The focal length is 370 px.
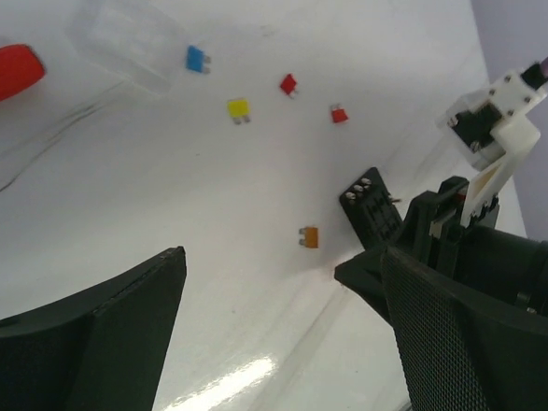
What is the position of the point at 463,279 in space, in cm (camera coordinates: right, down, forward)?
(11.5, 4.5, 21.8)

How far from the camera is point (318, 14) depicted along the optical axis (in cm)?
38.5

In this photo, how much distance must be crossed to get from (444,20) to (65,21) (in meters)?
0.540

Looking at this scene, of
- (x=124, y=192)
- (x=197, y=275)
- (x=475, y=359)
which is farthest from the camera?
(x=197, y=275)

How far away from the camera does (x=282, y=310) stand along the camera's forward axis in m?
0.303

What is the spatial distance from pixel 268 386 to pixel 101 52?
0.268m

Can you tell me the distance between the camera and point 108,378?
3.78 inches

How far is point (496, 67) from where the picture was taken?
2.074 ft

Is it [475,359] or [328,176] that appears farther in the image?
[328,176]

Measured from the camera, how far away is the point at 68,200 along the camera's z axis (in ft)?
0.736

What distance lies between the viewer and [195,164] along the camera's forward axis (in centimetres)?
27.7

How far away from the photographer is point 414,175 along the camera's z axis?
1.464 ft

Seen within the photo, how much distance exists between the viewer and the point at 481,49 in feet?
2.049

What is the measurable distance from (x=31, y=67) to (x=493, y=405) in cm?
25.1

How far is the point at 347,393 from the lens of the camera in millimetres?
331

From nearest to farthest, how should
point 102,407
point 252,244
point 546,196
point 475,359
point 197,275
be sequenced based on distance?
point 475,359, point 102,407, point 197,275, point 252,244, point 546,196

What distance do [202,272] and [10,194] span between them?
126mm

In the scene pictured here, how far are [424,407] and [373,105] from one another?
1.222ft

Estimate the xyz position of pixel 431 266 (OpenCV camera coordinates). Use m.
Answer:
(0.099, 0.038, 0.226)

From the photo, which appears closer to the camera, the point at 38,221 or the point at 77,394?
the point at 77,394

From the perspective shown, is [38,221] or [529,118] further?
[529,118]

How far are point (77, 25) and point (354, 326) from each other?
1.081ft

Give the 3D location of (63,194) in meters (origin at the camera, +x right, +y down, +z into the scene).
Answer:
(-0.128, -0.006, 0.224)
